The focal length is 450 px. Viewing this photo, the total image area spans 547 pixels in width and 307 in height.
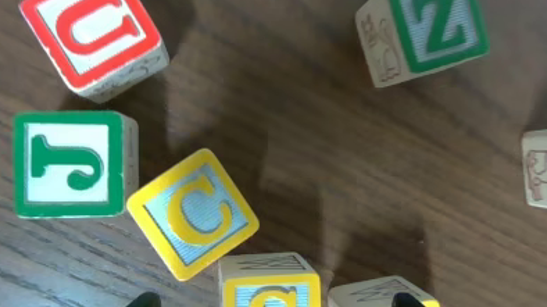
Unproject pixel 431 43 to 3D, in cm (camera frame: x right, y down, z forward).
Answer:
(5.0, -3.5, 14.4)

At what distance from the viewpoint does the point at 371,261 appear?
0.565 ft

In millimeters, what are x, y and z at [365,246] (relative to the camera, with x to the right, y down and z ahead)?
(35, 36, 172)

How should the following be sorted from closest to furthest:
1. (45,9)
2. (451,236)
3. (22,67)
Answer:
(45,9) → (22,67) → (451,236)

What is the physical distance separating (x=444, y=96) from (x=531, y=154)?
0.041 meters

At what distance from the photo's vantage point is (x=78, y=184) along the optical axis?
0.418 ft

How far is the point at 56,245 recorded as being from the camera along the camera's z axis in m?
0.155

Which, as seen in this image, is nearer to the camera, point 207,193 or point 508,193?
point 207,193

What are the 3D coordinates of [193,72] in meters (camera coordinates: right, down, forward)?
(-0.029, -0.029, 0.163)

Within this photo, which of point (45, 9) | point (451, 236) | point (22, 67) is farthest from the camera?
point (451, 236)

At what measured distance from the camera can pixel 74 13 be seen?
5.02 inches

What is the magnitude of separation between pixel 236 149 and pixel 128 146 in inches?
1.62

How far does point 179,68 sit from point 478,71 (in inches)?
4.58

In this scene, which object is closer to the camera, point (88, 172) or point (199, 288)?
point (88, 172)

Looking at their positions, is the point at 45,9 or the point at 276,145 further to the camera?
the point at 276,145

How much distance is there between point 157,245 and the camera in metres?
0.131

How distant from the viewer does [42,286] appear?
0.507 feet

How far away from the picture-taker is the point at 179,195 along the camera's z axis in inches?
5.20

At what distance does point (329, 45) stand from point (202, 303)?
10.6 cm

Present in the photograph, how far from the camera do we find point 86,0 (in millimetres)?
128

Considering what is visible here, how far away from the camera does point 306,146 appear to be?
0.169 meters

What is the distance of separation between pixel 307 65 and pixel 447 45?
0.050 m

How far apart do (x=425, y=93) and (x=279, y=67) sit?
0.191ft
